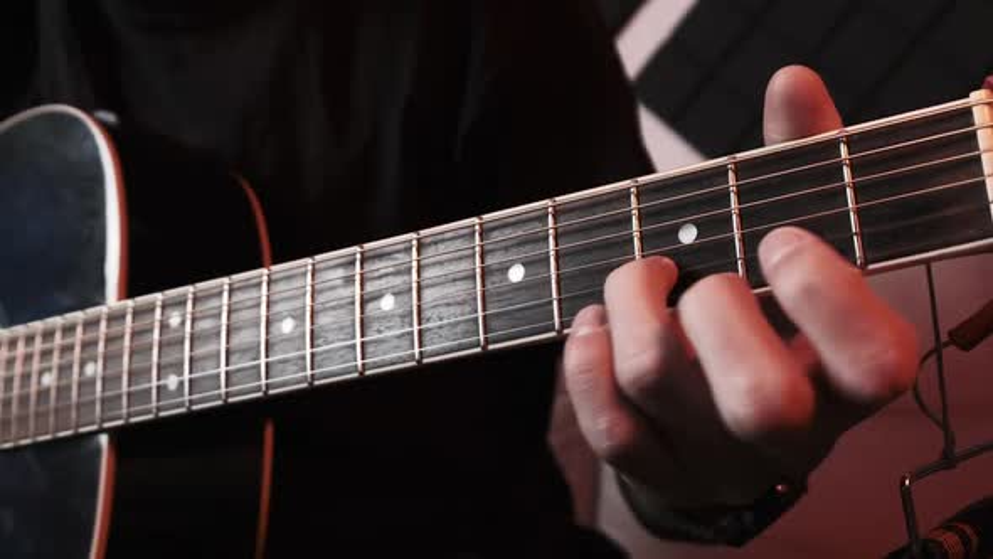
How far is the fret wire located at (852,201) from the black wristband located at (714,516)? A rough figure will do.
0.12 m
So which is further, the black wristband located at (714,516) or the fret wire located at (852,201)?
the black wristband
